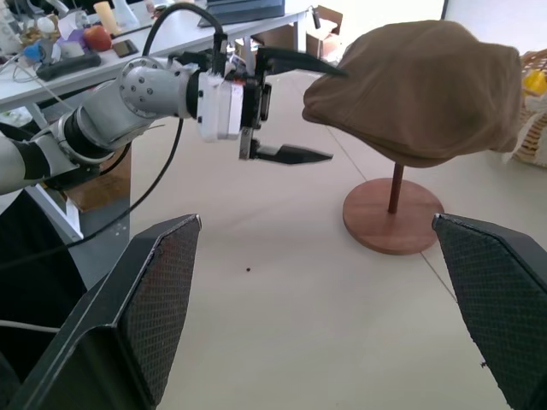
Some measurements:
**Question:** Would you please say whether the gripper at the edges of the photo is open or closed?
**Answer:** It's open.

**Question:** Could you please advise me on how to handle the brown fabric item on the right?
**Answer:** Grip it gently and lift it straight up.

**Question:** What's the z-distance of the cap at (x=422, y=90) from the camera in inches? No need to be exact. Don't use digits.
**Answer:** thirteen inches

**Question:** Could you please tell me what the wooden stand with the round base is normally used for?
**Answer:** It is normally used for holding or displaying a hat so that it keeps its shape.

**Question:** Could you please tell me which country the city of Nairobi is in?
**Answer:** Kenya.

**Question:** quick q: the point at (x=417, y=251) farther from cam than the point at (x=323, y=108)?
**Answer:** yes

